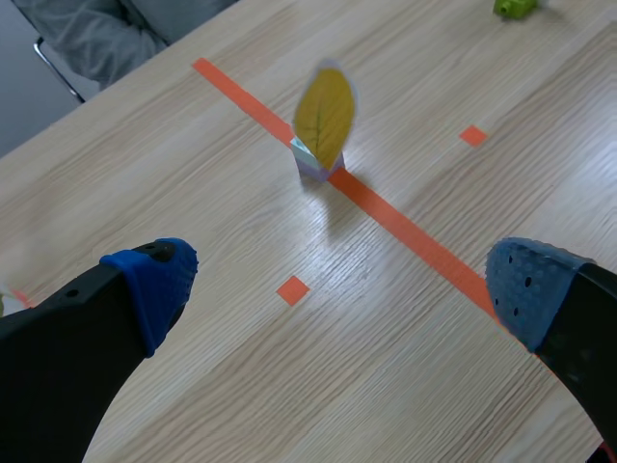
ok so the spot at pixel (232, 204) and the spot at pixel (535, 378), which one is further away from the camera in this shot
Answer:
The spot at pixel (232, 204).
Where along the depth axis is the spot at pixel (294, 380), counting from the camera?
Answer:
27.4 centimeters.
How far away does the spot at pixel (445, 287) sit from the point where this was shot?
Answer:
28.1 centimeters.
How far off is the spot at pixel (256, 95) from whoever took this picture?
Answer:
41.2 centimeters.
